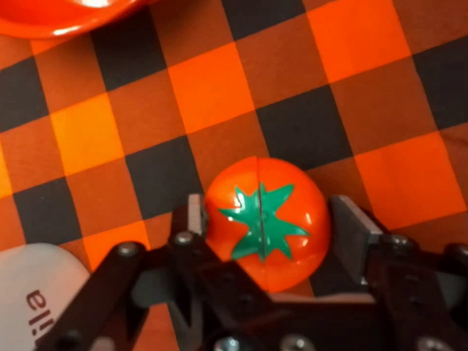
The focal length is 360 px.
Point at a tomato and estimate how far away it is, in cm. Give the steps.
Position in the image: (269, 227)
Opposite edges: (213, 181), (323, 258)
Span in the image = sqrt((323 - 213)^2 + (258 - 181)^2) = 134 px
Physical span: about 5.8 cm
Distance = focal length * physical span / span in the image = 360 * 5.8 / 134 = 15.6 cm
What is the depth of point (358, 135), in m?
0.18
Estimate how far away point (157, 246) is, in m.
0.21
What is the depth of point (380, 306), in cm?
9.6
